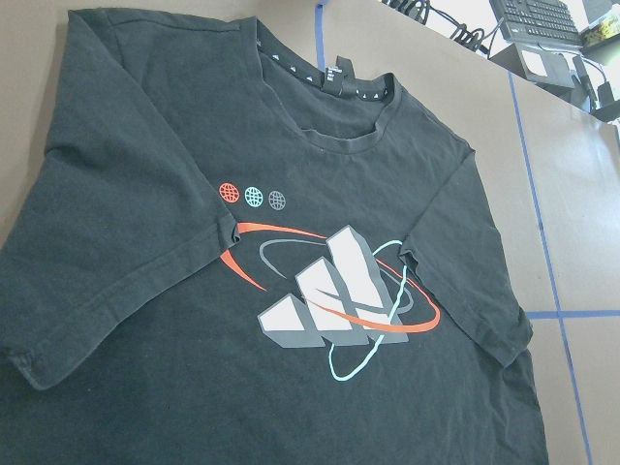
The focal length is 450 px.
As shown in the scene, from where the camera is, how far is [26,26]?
0.315 m

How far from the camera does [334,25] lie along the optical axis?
0.514 m

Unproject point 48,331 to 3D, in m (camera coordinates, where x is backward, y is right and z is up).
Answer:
(-0.252, -0.147, -0.054)

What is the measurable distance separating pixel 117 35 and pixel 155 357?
9.67 inches

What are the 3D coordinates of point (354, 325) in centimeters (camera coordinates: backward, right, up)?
(-41.7, 4.0, -8.4)

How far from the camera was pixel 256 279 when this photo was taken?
371mm

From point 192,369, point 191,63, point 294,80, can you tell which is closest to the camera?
point 192,369

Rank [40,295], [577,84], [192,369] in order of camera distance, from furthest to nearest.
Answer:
[577,84]
[192,369]
[40,295]

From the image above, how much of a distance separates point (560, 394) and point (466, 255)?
244 mm

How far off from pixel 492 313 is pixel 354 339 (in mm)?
193

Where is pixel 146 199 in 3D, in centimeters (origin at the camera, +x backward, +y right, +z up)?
(-32.9, -11.9, 2.6)

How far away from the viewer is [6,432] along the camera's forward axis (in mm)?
250

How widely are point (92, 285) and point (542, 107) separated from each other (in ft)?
2.596

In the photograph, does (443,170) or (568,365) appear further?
(568,365)

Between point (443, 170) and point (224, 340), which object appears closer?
point (224, 340)

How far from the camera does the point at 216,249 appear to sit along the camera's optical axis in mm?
353

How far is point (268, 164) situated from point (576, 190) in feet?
2.088

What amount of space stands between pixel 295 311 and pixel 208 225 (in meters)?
0.104

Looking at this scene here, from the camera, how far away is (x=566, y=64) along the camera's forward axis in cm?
103.1

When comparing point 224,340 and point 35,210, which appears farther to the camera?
point 224,340

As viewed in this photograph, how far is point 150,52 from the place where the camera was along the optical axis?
362mm

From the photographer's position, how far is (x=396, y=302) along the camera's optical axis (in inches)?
17.94

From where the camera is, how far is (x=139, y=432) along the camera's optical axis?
289mm
